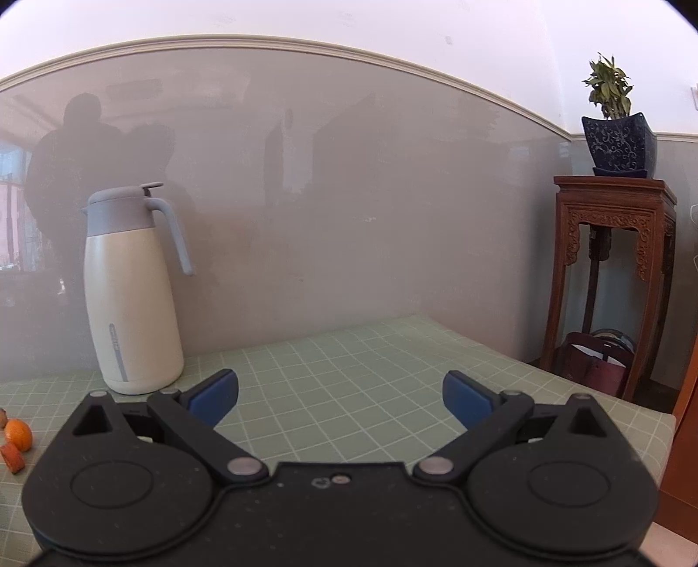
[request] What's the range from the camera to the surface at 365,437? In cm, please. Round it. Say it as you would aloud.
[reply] Twenty-nine centimetres.
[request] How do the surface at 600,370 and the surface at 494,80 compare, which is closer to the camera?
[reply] The surface at 600,370.
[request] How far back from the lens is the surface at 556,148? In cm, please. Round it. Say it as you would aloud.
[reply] Eighty-four centimetres.
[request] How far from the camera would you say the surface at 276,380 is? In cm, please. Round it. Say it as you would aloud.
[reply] Forty centimetres.
